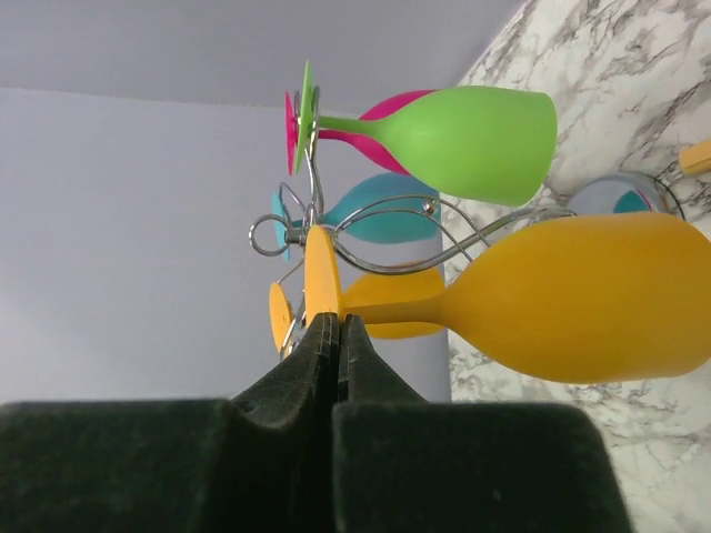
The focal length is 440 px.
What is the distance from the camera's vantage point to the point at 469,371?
739mm

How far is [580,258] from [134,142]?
2.632 feet

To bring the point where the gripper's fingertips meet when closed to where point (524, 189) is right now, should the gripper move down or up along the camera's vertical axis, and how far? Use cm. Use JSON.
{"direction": "up", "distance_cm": 7.6}

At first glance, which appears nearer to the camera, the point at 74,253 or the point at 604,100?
the point at 604,100

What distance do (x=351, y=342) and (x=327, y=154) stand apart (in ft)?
2.60

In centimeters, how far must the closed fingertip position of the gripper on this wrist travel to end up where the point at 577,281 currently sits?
9.6

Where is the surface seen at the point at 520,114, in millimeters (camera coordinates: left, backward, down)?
(-107, -286, -102)

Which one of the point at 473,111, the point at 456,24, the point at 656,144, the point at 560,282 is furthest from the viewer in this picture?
the point at 456,24

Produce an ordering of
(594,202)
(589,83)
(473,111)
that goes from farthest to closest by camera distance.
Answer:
(589,83) > (594,202) > (473,111)

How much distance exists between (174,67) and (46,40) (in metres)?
0.18

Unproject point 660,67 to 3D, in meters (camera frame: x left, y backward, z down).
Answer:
(-0.284, -0.404, -0.190)

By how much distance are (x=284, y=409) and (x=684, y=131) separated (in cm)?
45.5

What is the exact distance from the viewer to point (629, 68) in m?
0.44

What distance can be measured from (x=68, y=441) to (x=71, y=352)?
800 millimetres

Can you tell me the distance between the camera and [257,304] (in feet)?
2.56

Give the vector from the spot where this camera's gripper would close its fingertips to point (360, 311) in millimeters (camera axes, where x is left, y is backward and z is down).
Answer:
(-6, -24, -3)

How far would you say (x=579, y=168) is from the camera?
50.1 centimetres

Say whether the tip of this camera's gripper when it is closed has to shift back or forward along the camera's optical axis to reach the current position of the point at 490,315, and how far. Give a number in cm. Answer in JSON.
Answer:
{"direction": "forward", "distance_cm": 2.7}

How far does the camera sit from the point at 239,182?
0.81 m

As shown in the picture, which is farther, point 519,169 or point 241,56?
point 241,56

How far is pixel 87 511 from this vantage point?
0.03m

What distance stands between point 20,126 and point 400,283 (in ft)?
2.39

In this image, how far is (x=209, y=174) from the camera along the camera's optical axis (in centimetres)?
79.6

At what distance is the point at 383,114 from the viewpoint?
0.39 meters

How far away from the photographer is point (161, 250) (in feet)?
2.47

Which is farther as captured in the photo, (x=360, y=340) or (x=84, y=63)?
(x=84, y=63)

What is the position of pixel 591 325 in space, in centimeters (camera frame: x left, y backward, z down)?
(-9.1, -16.9, 2.2)
